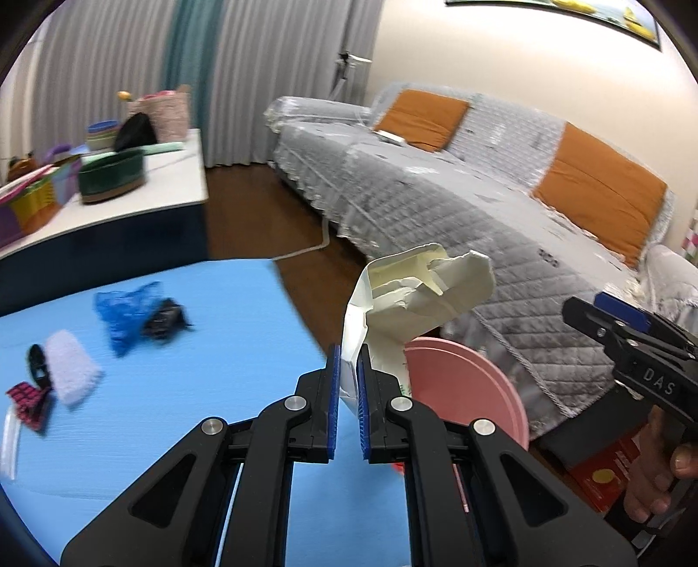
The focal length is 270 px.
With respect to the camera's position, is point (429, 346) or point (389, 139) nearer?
point (429, 346)

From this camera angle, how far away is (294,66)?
1.59 m

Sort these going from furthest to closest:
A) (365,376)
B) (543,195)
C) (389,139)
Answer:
(389,139) → (543,195) → (365,376)

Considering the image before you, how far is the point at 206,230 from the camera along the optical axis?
35.0 centimetres

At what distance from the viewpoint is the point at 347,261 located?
1.04 metres

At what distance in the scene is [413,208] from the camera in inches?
27.08

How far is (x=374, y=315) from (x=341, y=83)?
2.30 metres

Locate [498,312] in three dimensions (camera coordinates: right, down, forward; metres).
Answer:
(0.326, 0.061, 0.523)

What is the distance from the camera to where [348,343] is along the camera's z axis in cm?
12.0

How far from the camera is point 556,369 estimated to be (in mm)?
407

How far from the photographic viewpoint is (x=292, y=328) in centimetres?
29.8

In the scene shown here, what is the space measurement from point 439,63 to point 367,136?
0.83 metres

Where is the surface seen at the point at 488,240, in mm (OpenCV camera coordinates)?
(298, -96, 519)

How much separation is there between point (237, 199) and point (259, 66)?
1176mm

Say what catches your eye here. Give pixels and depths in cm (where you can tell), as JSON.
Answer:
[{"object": "white cloth", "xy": [72, 366]}, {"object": "blue table", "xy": [219, 410], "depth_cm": 20.2}, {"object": "blue plastic wrapper", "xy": [124, 309], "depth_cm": 20.3}, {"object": "crumpled white carton", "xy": [415, 297], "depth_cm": 13.5}, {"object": "black scrap", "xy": [165, 321], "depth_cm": 23.7}, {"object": "pink bin", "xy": [476, 393], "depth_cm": 36.0}]

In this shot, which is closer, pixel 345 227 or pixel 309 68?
pixel 345 227

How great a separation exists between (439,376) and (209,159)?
214.2 centimetres

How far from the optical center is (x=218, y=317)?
287 mm
